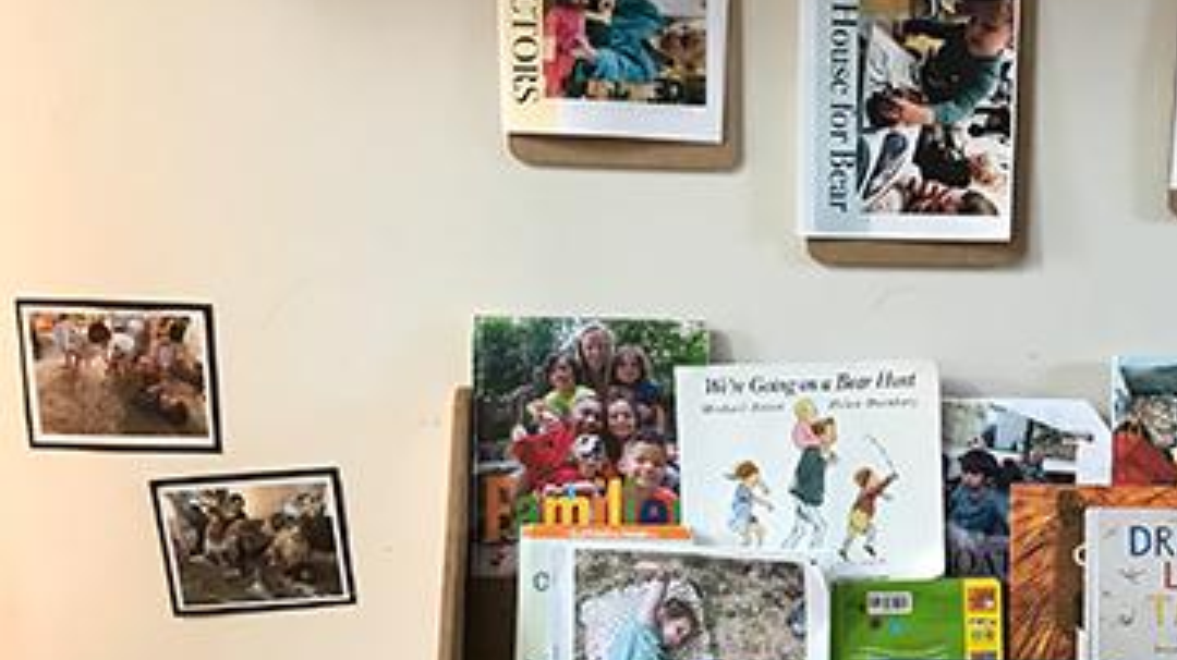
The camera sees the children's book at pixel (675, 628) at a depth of 3.19 m.
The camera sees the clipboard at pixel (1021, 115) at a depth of 3.22 m.
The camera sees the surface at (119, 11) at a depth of 3.19 m.
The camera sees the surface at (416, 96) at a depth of 3.21 m.
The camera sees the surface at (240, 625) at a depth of 3.27 m.
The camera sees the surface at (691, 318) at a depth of 3.24 m.
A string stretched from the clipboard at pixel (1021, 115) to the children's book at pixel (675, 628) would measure 0.57 m.
